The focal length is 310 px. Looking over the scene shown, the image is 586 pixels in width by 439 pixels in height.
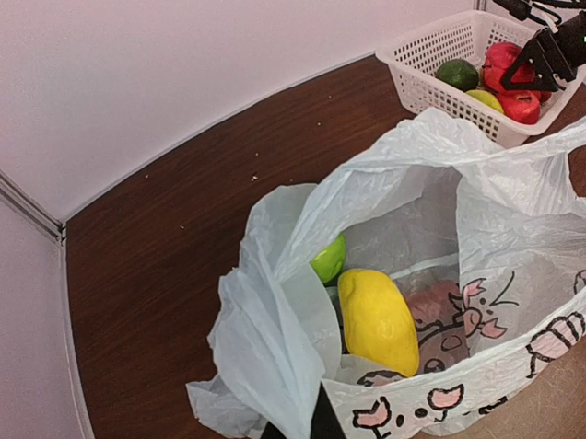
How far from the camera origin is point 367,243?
13.21 inches

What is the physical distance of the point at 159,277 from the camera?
382 millimetres

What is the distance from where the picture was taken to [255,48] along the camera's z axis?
501 mm

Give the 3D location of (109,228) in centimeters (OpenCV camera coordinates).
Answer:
(-30.8, 1.4, 45.8)

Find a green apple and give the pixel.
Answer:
(329, 259)

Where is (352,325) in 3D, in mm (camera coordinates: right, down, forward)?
(52, 92, 256)

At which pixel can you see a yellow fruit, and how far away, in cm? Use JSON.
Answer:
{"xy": [378, 320], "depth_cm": 24.3}

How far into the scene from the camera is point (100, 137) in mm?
472

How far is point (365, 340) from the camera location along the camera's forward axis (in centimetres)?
24.2

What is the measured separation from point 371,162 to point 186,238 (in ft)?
1.022

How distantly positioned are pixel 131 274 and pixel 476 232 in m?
0.427

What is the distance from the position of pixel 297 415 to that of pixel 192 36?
0.539 metres

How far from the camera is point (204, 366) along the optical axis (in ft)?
1.000

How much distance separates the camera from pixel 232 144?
49.7 cm

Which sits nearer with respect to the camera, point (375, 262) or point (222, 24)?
point (375, 262)

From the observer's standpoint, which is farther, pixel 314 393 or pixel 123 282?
pixel 123 282

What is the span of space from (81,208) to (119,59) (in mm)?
298

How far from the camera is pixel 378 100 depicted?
0.489 meters

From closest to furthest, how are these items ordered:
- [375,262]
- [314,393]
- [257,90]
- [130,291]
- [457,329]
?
[314,393]
[457,329]
[375,262]
[130,291]
[257,90]

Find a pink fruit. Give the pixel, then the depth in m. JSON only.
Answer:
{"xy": [431, 306], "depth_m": 0.272}
